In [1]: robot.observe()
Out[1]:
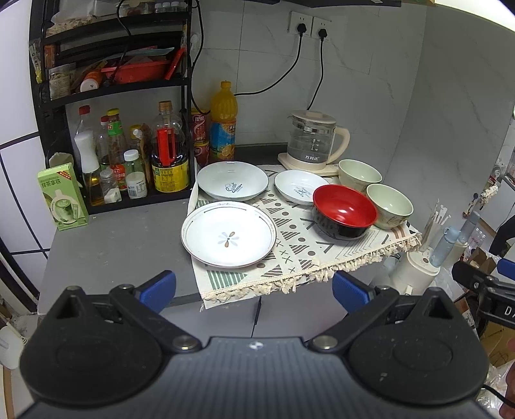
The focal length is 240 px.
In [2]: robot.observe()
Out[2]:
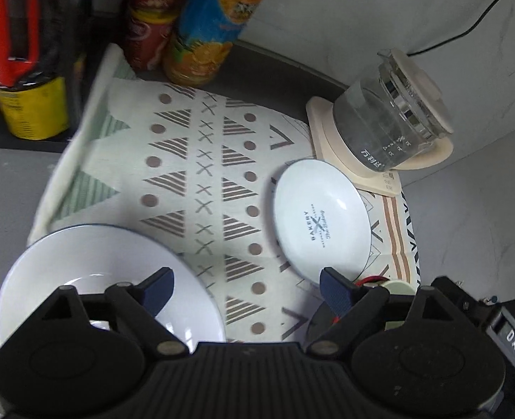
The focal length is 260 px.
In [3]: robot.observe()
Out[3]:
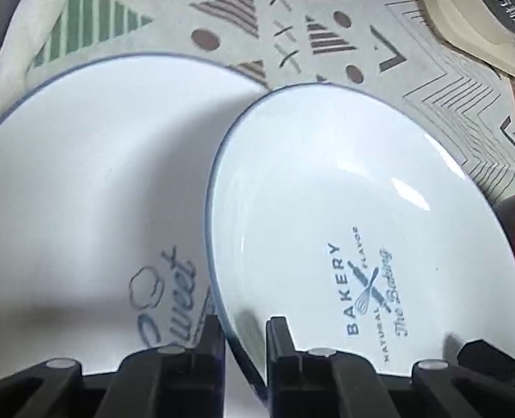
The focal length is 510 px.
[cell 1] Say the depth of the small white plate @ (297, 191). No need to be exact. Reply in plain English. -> Looks like 0.69 m.
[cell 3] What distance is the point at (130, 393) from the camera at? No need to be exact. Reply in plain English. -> The point at (130, 393) sits about 0.08 m away.
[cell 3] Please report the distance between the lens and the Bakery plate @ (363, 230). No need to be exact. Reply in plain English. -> About 0.22 m from the camera.
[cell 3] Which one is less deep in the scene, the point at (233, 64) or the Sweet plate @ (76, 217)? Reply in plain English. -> The Sweet plate @ (76, 217) is nearer the lens.
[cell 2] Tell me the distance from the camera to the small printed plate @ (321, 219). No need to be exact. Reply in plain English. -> Approximately 0.35 m.
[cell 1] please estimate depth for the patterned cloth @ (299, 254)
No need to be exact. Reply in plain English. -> Roughly 0.50 m from the viewpoint.
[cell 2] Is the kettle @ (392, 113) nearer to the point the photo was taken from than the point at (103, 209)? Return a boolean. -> False
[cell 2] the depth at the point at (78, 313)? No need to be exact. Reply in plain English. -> The point at (78, 313) sits about 0.07 m away.
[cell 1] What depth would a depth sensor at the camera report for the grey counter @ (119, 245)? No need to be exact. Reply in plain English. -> Approximately 0.47 m.
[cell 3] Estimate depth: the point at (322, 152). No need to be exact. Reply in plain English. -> Approximately 0.21 m.
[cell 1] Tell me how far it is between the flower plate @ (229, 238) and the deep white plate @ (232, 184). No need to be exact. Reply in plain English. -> I'd say 0.22 m.
